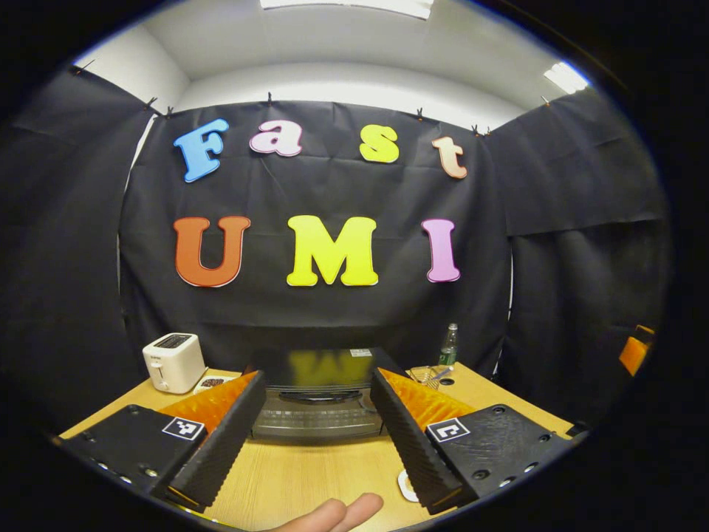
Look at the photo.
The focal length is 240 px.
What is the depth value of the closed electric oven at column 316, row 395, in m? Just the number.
0.319
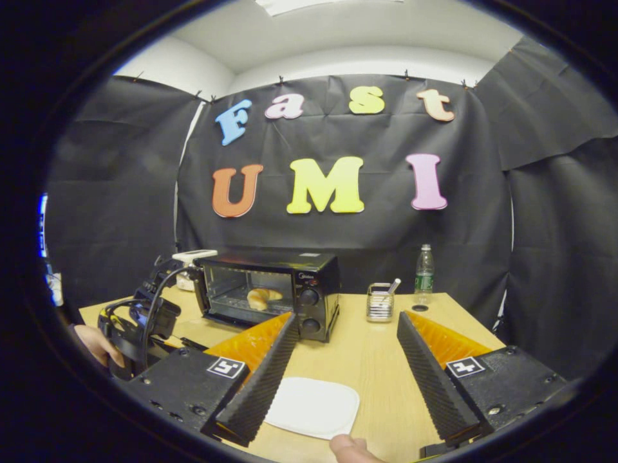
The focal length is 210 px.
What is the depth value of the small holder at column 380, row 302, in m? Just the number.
0.505
